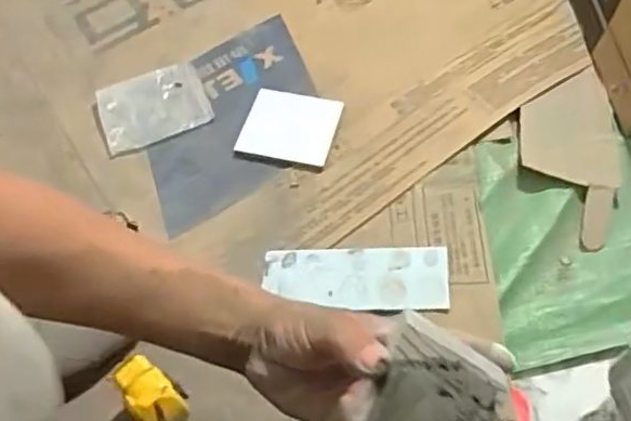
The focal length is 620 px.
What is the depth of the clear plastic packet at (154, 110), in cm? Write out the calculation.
Edge pixels: (99, 127), (204, 90)
Actual span ≈ 14.5 cm
Span in the image = √((204 - 99)² + (127 - 90)²) = 111 px
Distance from the camera = focal length × actual span / span in the image = 620 × 14.5 / 111 = 81.0 cm
